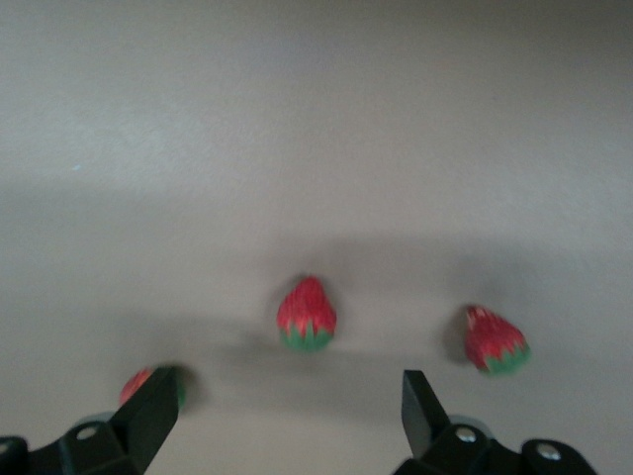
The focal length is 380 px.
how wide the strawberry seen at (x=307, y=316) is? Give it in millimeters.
29 mm
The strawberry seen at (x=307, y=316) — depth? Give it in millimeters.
192 mm
